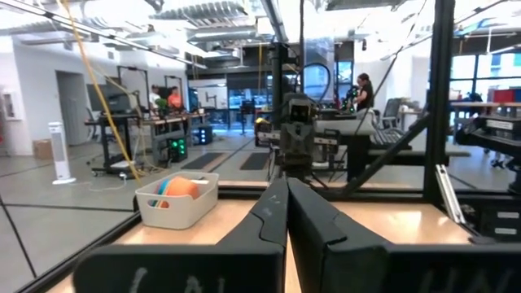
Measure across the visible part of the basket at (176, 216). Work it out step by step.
Physical span: about 18.9 cm
Edges: (137, 200), (216, 200)
Apparent span = 216 - 137 = 79 px
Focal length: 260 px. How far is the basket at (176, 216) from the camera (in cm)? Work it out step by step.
Depth = focal length * physical span / apparent span = 260 * 18.9 / 79 = 62.2 cm
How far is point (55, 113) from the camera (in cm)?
525.5
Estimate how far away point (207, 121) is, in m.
5.69
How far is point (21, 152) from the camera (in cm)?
499.5
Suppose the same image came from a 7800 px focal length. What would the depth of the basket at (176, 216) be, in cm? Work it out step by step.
Depth = focal length * physical span / apparent span = 7800 * 18.9 / 79 = 1866.1 cm
